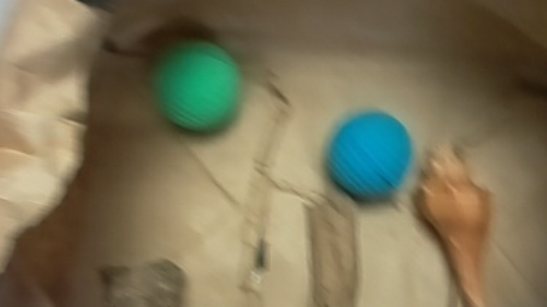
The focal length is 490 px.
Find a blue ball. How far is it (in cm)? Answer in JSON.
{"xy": [372, 149], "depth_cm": 21.9}
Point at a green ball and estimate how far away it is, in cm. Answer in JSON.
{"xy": [196, 74], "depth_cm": 22.0}
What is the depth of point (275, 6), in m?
0.235
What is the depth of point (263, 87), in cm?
25.1
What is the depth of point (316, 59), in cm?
25.3
